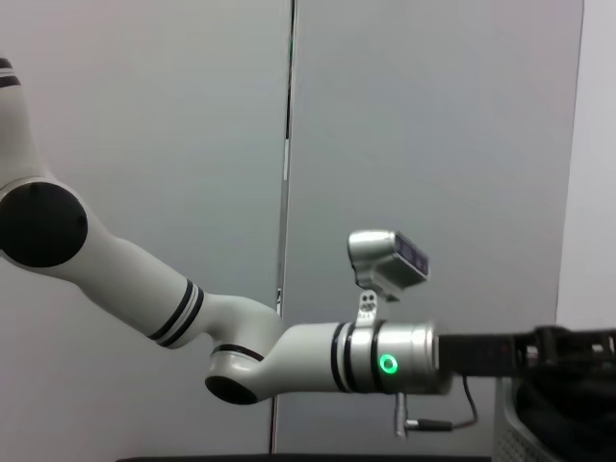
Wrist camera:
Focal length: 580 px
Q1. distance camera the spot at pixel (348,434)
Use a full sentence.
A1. Judging by eye, the spot at pixel (348,434) is 30.3 in from the camera.

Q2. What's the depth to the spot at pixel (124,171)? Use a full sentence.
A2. In camera coordinates, the spot at pixel (124,171) has a depth of 28.4 in.

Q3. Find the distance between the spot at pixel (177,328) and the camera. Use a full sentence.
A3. Looking through the camera, the spot at pixel (177,328) is about 19.1 in away.

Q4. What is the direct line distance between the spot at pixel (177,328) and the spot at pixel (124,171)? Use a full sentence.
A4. The estimated distance from the spot at pixel (124,171) to the spot at pixel (177,328) is 12.1 in.

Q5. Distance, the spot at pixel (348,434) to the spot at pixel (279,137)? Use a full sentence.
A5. From the spot at pixel (348,434) to the spot at pixel (279,137) it is 15.7 in.

